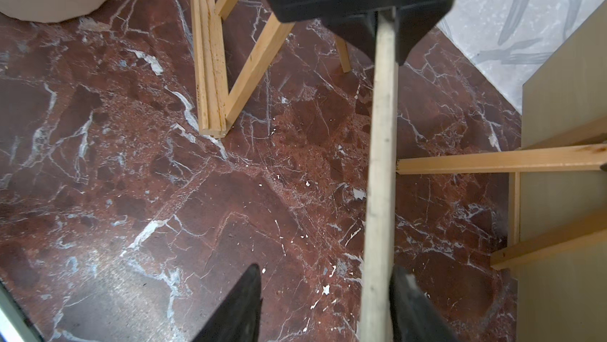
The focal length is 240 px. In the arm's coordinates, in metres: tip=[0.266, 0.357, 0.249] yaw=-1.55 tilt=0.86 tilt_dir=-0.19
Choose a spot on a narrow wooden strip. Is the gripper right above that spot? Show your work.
Narrow wooden strip: pixel (598, 223)
Where the gripper would land: (280, 249)
Offset right in the image ≈ 0.266 m
Offset up in the image ≈ 0.026 m
Image right, in the arm's axes = (cos(yaw), sin(yaw)) = (cos(-1.55), sin(-1.55)) = (0.021, -1.000)
Image up, in the arm's axes = (-sin(yaw), cos(yaw)) = (1.000, 0.021)
Move = offset right · image right + offset up · image up = 0.266 · (0.021, -1.000) + 0.026 · (1.000, 0.021) = (0.032, -0.265) m
New position = tip + move = (0.266, 0.357) + (0.032, -0.265) = (0.298, 0.092) m
Length of the move = √(0.032² + (-0.265)²) = 0.267 m
Lined up (within 0.02 m)? 0.267 ≥ 0.02, so no
